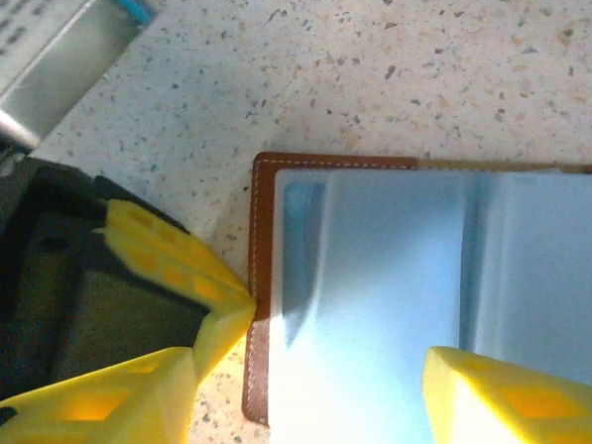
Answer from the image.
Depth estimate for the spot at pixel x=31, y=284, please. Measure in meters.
0.091
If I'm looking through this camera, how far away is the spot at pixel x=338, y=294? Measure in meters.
0.126
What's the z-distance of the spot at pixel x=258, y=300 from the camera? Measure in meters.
0.146
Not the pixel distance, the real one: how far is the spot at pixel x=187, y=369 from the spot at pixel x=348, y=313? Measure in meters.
0.055
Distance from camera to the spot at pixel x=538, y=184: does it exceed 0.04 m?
Yes.
